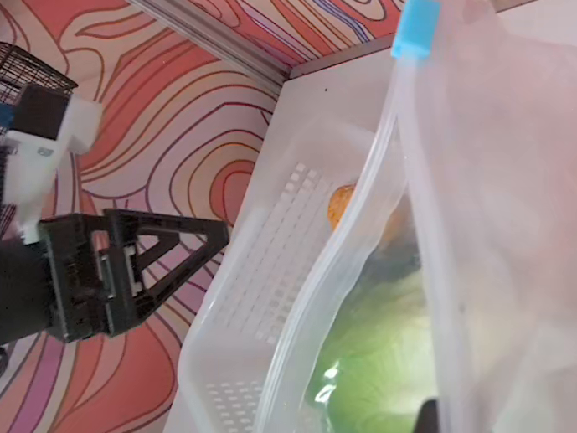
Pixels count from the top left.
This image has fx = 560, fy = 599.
Q: Give me the depth of the spot at [51, 385].
A: 0.820 meters
Q: How far back from the lens is the spot at [121, 404]?
A: 0.863 meters
Q: Of the spot at [99, 22] and the spot at [127, 226], which lies nearer to the camera?
A: The spot at [127, 226]
Q: Say how far the spot at [51, 385] is from the spot at [127, 226].
A: 0.502 meters
Q: How far off is the spot at [99, 366] from whoever took this picture?
A: 0.846 meters
Q: How far from the camera would you say the spot at [68, 8] is?
A: 0.810 meters
Q: Camera-to-spot at [34, 48] range?
A: 0.795 meters
